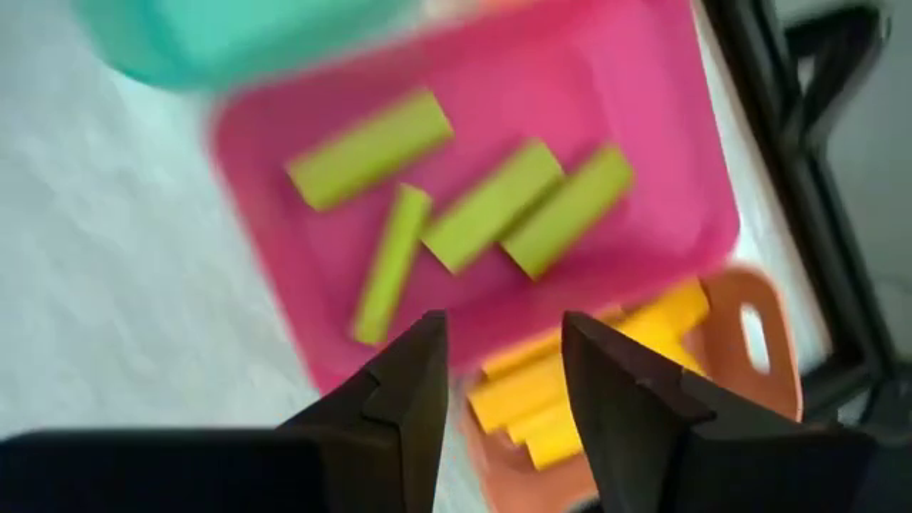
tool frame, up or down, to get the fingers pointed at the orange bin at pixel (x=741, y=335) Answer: Go down.
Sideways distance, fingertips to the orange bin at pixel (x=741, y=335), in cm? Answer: Roughly 13.9 cm to the right.
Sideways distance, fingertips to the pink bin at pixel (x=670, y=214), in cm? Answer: Roughly 9.7 cm to the right.
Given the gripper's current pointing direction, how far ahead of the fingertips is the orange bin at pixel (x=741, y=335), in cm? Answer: 11.5 cm in the pointing direction.
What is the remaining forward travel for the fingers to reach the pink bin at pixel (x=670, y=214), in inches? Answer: It's 5.0 in.
